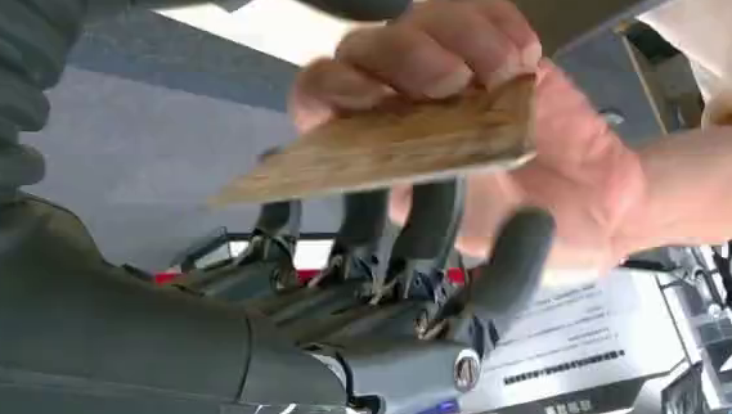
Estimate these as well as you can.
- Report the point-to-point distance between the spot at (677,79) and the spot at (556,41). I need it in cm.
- 318.5 centimetres.
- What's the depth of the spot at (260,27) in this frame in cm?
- 55.0 centimetres.
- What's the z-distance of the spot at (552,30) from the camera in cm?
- 19.8 centimetres.
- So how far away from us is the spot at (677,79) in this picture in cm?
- 285.8 centimetres.
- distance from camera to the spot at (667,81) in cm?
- 287.8 centimetres.
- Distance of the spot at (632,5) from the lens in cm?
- 17.9 centimetres.
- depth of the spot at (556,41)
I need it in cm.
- 19.7 centimetres.
